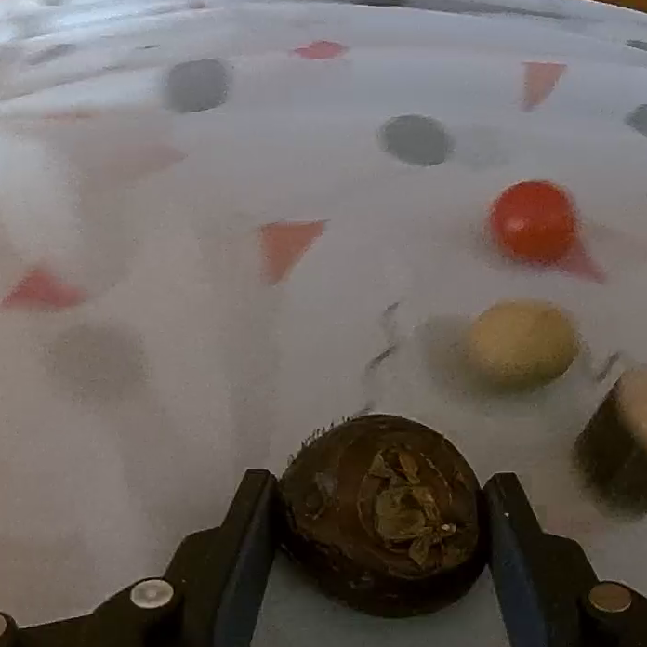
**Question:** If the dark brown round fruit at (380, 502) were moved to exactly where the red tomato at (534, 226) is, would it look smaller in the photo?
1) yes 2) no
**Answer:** 1

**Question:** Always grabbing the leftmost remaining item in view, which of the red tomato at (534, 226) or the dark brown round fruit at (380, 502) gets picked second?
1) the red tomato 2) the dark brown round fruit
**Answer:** 1

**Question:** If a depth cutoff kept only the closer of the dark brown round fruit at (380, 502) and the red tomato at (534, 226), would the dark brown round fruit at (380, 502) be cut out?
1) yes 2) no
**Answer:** 2

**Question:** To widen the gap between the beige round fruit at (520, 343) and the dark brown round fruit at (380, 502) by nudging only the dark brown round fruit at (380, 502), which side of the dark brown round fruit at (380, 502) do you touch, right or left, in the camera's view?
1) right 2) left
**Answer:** 1

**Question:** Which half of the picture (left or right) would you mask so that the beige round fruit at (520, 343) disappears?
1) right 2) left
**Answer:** 1

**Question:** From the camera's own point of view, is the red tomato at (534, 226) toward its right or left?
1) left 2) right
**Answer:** 2

